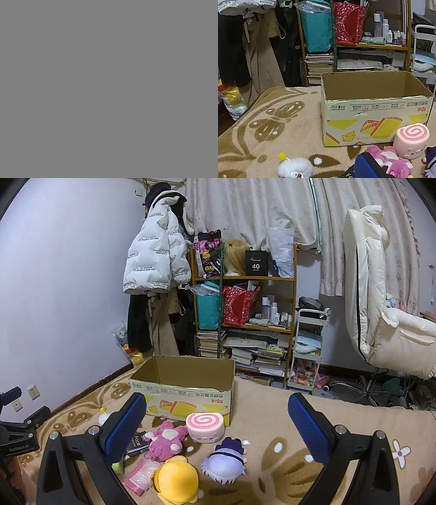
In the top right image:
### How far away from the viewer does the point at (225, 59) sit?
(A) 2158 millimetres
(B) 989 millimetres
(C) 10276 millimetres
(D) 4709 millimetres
B

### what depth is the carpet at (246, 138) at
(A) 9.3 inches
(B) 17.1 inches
B

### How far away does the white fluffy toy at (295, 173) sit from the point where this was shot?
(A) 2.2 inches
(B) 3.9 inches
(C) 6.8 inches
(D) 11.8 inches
D

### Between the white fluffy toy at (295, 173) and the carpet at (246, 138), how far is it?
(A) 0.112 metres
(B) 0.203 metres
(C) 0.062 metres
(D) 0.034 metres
B

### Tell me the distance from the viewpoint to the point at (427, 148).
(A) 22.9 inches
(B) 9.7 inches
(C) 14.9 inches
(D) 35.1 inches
C

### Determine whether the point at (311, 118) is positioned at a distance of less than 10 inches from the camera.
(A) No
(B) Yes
A

